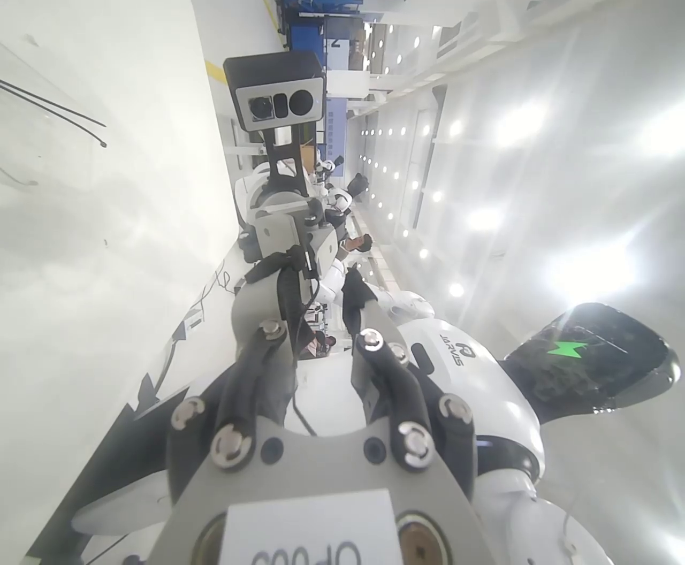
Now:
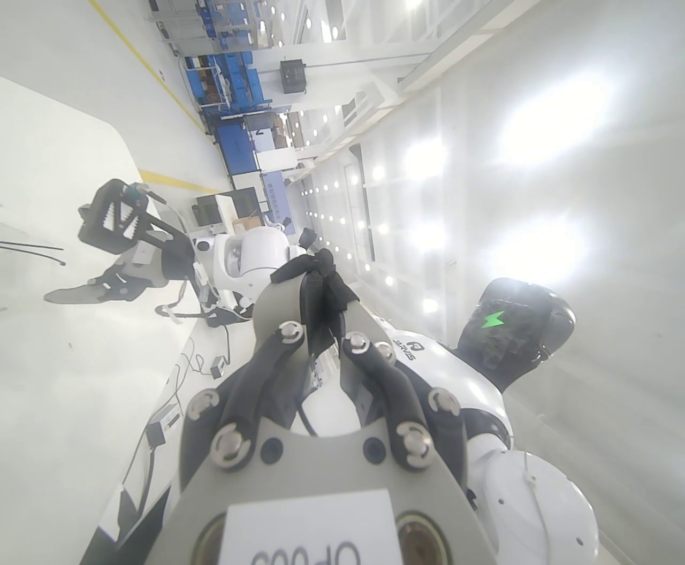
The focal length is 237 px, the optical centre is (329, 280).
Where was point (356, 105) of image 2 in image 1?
[461, 31]
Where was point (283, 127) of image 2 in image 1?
[364, 43]
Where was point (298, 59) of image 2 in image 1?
out of view
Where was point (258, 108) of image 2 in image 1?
[344, 10]
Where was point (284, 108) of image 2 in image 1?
[374, 16]
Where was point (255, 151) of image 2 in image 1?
[325, 68]
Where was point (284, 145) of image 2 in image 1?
[359, 67]
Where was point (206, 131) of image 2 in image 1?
[279, 28]
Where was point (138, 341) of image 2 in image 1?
[175, 253]
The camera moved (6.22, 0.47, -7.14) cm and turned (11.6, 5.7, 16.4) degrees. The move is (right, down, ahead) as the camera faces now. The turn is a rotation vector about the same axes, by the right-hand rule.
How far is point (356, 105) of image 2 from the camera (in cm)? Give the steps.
Match in image 1: (461, 31)
Lens distortion: small
Corrected for the turn = (461, 31) rotated by (-11.6, -5.7, -16.4) degrees = (359, 103)
Shift in x = 359 - 356 = 3 px, too small to triangulate
Estimated depth ≈ 562.8 cm
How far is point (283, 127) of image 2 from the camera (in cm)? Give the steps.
Match in image 1: (364, 43)
Lens distortion: small
Corrected for the turn = (364, 43) rotated by (-11.6, -5.7, -16.4) degrees = (285, 126)
Shift in x = 285 - 283 = 2 px, too small to triangulate
Estimated depth ≈ 626.0 cm
